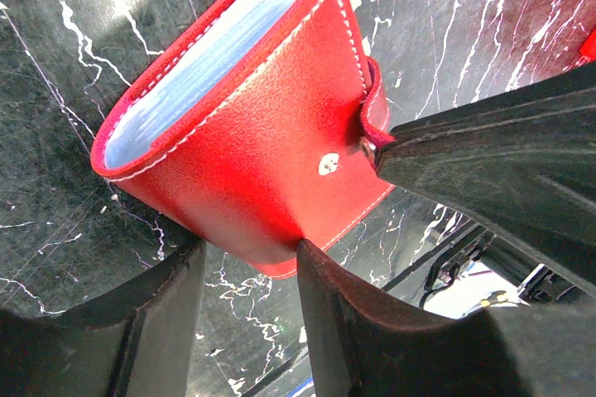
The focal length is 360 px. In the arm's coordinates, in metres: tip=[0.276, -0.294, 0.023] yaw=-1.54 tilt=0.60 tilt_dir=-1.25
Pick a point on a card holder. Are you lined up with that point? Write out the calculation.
Card holder: pixel (228, 145)
Spot straight below the gripper: (248, 244)
Offset right in the picture ≈ -0.015 m
Offset up in the picture ≈ 0.061 m
Picture right, in the arm's axes = (cos(yaw), sin(yaw)) = (cos(-1.54), sin(-1.54)) = (0.031, -1.000)
Picture up, in the arm's axes = (-sin(yaw), cos(yaw)) = (1.000, 0.031)
Move = offset right × picture right + offset up × picture up = -0.015 × (0.031, -1.000) + 0.061 × (1.000, 0.031) = (0.061, 0.017) m
Target = tip + move = (0.276, -0.294) + (0.061, 0.017) = (0.337, -0.277) m
Length of the move = √(0.061² + 0.017²) = 0.063 m
Lined up (within 0.02 m)? 0.063 ≥ 0.02, so no
